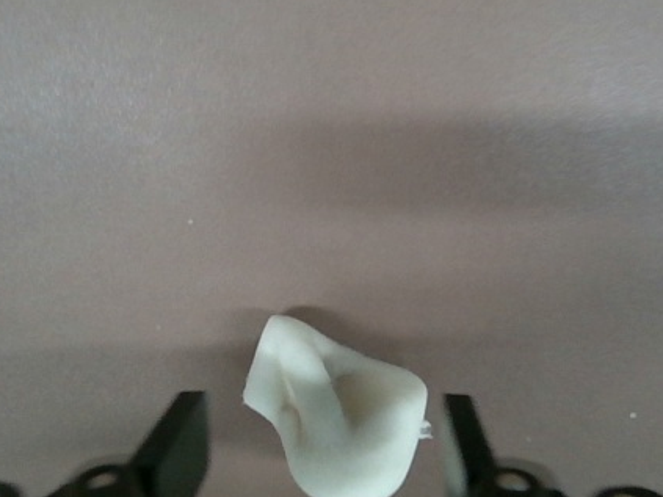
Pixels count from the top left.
From this vantage point, how far off is the bun, in millimetres?
=> 181
How broad is the bun, in millimetres?
=> 57
